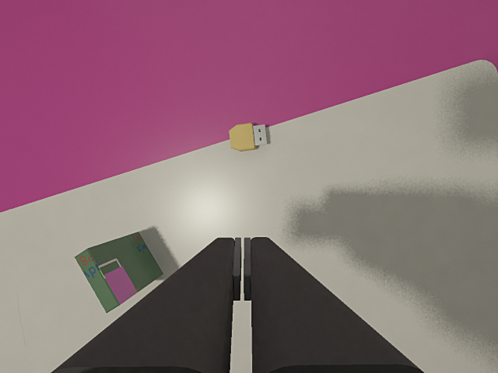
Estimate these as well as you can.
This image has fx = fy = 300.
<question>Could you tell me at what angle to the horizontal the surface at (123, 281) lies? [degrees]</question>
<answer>90 degrees</answer>
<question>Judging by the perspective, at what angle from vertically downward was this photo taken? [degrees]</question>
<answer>9 degrees</answer>
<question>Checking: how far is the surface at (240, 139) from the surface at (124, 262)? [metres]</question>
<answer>0.116 meters</answer>
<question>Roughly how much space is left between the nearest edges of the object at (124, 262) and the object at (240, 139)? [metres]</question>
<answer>0.100 meters</answer>
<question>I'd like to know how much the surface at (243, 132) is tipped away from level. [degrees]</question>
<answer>0 degrees</answer>
